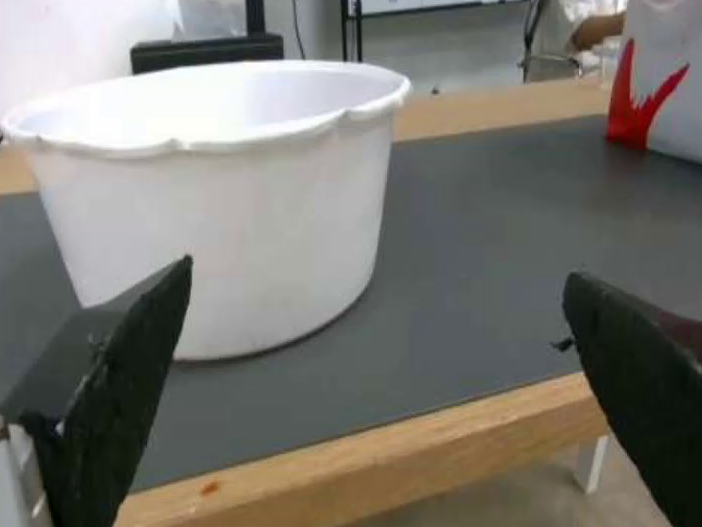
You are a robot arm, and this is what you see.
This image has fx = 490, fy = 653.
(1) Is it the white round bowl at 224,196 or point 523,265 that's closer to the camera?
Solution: white round bowl at 224,196
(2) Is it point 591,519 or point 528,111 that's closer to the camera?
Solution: point 528,111
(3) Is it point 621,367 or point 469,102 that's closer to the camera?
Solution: point 621,367
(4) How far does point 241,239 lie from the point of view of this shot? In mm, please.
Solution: 231
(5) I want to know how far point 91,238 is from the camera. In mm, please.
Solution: 229
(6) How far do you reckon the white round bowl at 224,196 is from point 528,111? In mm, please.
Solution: 622
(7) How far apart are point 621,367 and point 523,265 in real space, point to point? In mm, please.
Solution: 235
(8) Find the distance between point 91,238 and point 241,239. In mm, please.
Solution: 73
